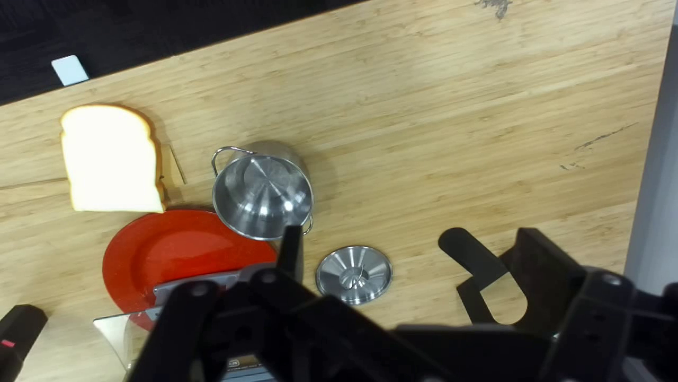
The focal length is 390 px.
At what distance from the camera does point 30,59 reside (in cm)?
119.9

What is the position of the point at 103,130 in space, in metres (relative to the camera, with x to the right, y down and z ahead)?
(-0.276, -0.074, 0.456)

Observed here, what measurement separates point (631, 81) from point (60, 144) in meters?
0.71

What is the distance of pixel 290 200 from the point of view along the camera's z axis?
20.66 inches

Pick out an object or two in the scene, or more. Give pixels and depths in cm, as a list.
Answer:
- steel lid (354, 275): 61.6 cm
- bread slice (112, 158): 47.2 cm
- steel pot (262, 199): 52.8 cm

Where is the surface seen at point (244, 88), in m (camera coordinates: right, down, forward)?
(-0.112, -0.124, 0.463)

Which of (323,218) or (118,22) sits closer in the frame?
(323,218)

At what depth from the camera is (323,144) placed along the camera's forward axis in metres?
0.51

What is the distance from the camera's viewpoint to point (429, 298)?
2.182ft

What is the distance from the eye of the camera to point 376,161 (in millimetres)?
525

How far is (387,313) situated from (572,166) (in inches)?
14.67

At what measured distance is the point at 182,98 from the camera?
462 millimetres

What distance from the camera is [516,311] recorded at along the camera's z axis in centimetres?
68.6

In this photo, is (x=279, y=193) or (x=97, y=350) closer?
(x=279, y=193)

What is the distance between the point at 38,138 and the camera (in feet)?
1.54

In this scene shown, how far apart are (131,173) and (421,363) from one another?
1.615 feet

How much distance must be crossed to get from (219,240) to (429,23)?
1.313ft

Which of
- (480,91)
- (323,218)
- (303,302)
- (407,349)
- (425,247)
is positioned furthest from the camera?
(425,247)
